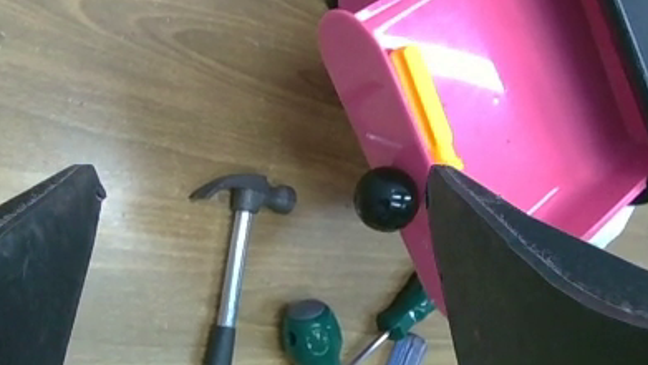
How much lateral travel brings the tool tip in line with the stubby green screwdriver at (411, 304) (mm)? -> right by 93
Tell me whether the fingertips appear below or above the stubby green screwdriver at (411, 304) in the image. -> above
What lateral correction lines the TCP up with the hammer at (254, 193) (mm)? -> left by 12
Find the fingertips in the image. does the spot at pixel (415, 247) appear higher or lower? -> lower
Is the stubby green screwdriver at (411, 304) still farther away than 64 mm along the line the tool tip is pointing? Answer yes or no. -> yes
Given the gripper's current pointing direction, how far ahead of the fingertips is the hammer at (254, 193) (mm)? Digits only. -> 116
